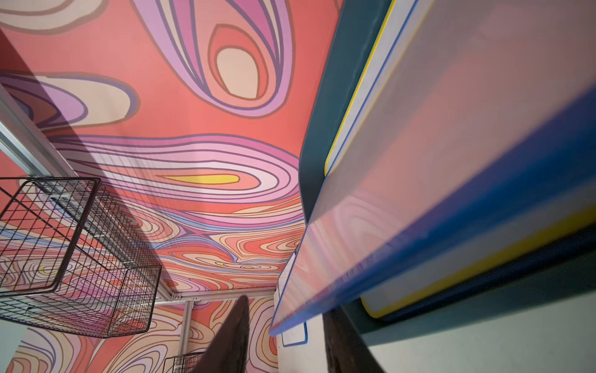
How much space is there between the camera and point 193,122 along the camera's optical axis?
30.7cm

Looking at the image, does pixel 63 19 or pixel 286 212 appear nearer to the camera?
pixel 63 19

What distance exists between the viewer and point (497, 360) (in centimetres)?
13.9

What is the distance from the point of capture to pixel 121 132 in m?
0.310

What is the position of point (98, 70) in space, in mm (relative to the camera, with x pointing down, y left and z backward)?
(-126, 222, -244)

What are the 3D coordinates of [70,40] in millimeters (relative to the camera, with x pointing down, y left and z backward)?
(-144, 229, -220)

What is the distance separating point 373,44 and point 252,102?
0.526 feet

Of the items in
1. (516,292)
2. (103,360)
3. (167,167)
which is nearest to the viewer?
(516,292)

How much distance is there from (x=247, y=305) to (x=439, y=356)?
0.636 ft

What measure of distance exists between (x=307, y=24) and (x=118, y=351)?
1.152 m

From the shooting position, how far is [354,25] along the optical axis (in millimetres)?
216

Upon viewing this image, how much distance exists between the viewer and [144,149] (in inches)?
13.31

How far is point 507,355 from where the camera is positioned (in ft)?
0.441

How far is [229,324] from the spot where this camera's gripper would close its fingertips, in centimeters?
3.0

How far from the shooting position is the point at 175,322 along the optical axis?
0.877 meters

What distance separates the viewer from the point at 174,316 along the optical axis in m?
0.888

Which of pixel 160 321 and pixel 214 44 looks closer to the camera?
pixel 214 44

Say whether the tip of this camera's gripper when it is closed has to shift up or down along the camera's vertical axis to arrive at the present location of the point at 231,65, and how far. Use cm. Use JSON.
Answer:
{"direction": "up", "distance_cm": 18.8}

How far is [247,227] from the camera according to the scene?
563 millimetres

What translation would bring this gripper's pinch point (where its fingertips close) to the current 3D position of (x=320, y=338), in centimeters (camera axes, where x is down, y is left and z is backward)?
(24.1, -6.6, -33.4)

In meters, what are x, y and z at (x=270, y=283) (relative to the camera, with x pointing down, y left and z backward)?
(0.414, 0.083, -0.958)

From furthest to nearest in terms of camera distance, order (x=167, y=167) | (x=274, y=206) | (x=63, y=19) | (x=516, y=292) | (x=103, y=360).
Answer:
(x=103, y=360)
(x=274, y=206)
(x=167, y=167)
(x=63, y=19)
(x=516, y=292)

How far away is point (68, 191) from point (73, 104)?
0.129 metres

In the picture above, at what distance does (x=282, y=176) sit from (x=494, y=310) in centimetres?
35.3

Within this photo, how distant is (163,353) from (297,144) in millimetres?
957

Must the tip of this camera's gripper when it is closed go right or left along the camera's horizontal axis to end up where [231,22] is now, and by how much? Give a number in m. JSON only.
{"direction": "left", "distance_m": 0.061}
